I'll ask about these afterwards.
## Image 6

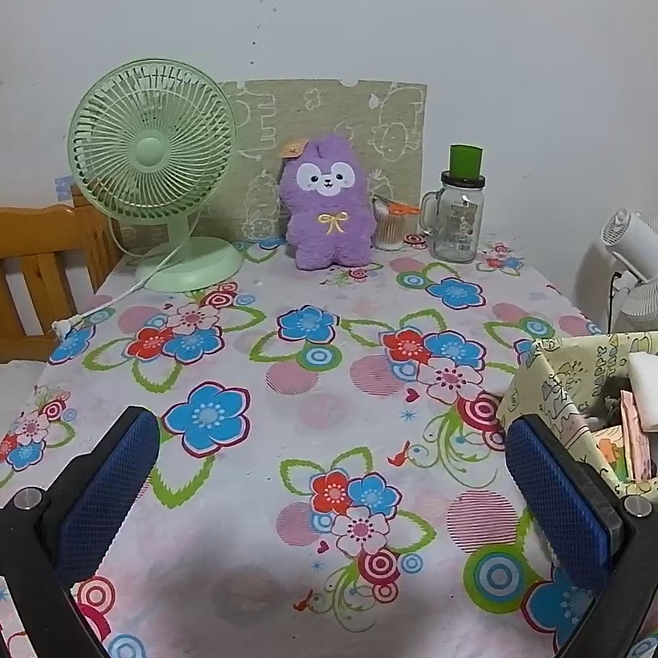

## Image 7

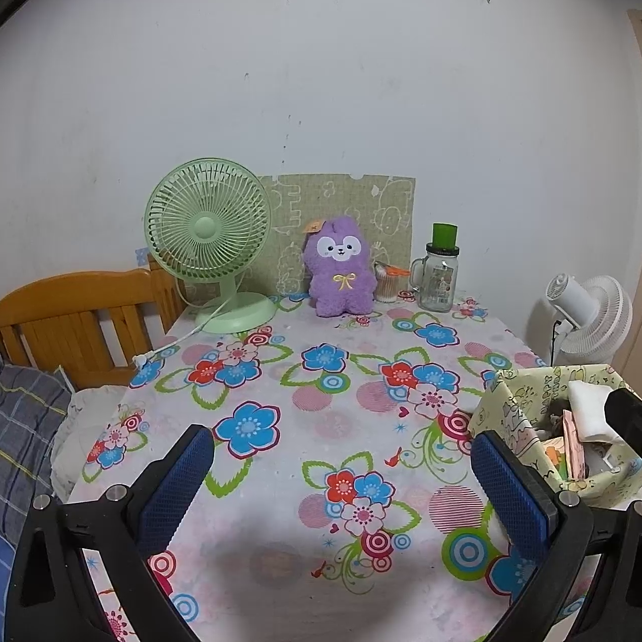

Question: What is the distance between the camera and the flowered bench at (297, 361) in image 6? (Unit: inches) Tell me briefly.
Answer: Close to 17.3 inches.

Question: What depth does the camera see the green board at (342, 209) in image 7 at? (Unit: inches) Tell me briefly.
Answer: I'd estimate 26.0 inches.

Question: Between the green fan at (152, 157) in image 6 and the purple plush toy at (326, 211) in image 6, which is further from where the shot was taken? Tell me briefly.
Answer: The purple plush toy lies farther out.

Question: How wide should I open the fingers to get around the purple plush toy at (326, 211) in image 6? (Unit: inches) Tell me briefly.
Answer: Maybe 5.0 inches.

